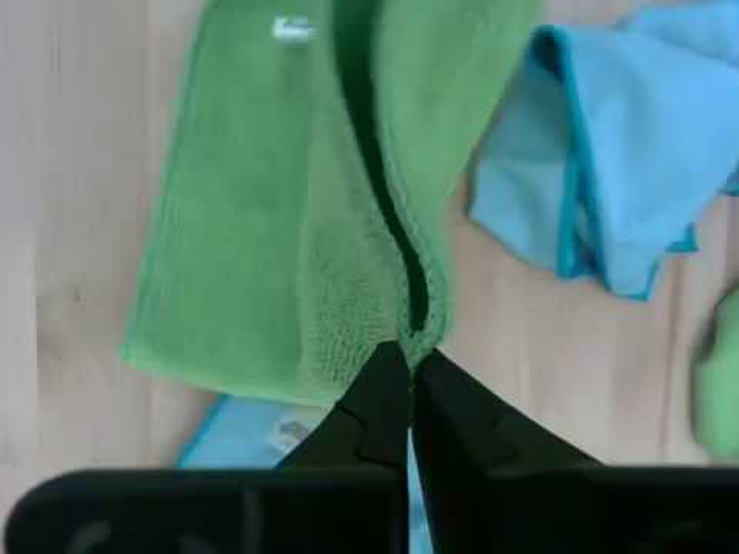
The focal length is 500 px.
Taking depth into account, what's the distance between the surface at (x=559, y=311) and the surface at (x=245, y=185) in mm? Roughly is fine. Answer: 202 mm
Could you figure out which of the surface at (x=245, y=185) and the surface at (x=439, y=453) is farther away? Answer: the surface at (x=245, y=185)
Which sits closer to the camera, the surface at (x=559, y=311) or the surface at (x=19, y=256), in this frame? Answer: the surface at (x=19, y=256)
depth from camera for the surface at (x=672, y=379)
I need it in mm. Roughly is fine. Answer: 342 mm
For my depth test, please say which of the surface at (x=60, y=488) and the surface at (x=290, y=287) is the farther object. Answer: the surface at (x=290, y=287)
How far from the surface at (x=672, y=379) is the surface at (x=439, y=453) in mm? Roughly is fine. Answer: 334 mm
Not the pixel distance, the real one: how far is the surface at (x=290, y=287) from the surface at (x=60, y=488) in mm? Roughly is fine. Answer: 191 mm
